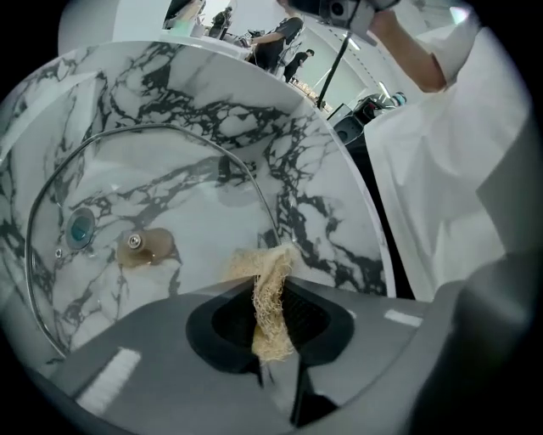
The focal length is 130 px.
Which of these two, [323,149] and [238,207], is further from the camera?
[238,207]

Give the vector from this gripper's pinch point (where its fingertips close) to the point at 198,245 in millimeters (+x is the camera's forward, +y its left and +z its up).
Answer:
(47, 101, 13)

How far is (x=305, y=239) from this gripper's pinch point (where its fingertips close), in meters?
0.042

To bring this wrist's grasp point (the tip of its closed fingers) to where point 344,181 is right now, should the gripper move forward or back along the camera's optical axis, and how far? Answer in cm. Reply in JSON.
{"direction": "back", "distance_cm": 2.0}

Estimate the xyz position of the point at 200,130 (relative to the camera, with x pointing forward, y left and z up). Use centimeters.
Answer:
(18.9, 12.0, 15.1)

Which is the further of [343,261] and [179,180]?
[179,180]

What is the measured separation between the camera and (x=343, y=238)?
0.084 meters

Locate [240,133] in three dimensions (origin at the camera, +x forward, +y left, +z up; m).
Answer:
(0.207, 0.050, 0.147)

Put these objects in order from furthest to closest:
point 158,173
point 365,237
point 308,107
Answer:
point 158,173
point 308,107
point 365,237

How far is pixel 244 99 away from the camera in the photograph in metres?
0.152

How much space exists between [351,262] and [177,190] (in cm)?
22.5

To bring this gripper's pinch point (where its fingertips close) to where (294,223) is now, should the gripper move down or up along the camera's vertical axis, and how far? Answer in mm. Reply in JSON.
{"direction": "up", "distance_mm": 44}

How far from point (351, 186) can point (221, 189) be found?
187 mm

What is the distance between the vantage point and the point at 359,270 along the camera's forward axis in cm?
6.9

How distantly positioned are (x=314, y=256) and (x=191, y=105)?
10.38 inches

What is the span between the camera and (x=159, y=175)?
161mm

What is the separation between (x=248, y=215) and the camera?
21.3 cm

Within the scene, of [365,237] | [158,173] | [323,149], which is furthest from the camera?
[158,173]

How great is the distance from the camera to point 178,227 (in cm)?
15.2

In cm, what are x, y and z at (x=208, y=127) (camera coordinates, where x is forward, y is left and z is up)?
(18.7, 10.4, 15.3)

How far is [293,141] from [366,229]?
0.143 meters

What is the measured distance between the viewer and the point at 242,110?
0.549 ft

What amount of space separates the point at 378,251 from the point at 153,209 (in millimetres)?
239

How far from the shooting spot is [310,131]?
0.429 feet

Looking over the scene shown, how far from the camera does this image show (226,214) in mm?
195

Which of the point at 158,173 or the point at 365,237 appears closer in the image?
the point at 365,237
